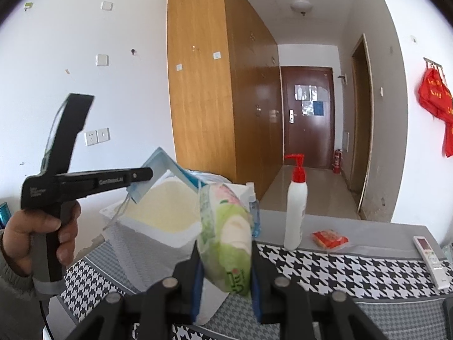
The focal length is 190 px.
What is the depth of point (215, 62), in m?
1.218
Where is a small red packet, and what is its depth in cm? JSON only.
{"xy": [329, 239], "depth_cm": 37.0}
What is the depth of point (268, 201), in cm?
233.6
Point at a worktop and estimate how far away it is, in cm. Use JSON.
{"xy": [350, 275], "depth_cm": 29.2}
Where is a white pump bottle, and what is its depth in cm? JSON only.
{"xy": [295, 215], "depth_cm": 35.7}
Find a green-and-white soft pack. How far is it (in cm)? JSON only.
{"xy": [228, 237], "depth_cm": 9.6}
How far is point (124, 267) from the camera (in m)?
0.281
